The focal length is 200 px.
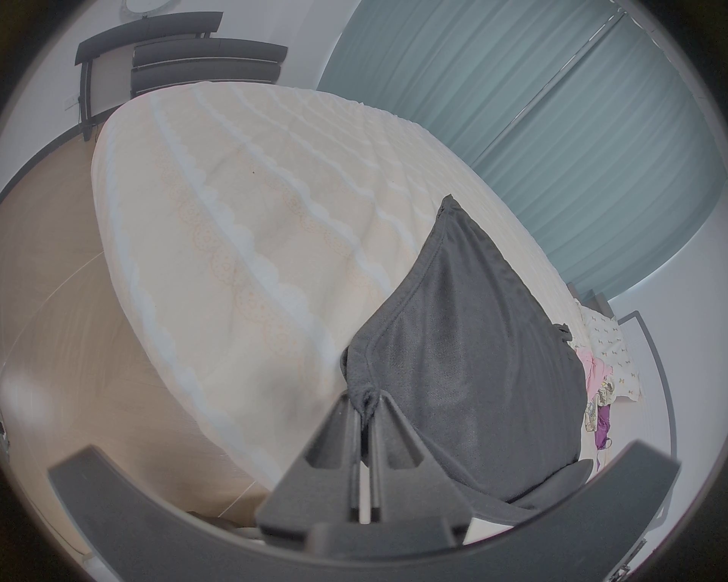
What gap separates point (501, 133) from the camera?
0.955 meters

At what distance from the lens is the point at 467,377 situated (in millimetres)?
146

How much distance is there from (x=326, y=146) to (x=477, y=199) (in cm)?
51.8

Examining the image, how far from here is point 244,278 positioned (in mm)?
110

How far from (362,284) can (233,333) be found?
0.095 meters

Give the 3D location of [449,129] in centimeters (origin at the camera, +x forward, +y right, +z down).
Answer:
(113.2, 64.3, -120.5)

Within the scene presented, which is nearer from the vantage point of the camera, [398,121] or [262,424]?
[262,424]

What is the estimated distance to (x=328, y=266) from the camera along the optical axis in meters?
0.143

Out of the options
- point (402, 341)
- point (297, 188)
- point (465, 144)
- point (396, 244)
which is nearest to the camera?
point (402, 341)

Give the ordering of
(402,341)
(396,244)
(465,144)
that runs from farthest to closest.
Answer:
1. (465,144)
2. (396,244)
3. (402,341)

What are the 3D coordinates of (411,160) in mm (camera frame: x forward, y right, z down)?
(397, 111, -301)

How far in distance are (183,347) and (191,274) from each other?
0.043m

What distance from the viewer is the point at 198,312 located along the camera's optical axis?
0.294ft

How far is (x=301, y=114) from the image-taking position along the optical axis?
0.944ft

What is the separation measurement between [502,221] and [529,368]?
59.2cm

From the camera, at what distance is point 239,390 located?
0.084 m

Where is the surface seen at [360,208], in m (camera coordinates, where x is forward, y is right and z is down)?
(0.200, -0.003, -0.088)

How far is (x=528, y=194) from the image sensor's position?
1.075 metres

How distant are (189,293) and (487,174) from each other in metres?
1.718

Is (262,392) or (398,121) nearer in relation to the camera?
(262,392)

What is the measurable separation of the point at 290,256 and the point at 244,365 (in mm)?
77

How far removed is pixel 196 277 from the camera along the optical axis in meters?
0.096

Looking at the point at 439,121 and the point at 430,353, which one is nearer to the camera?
the point at 430,353
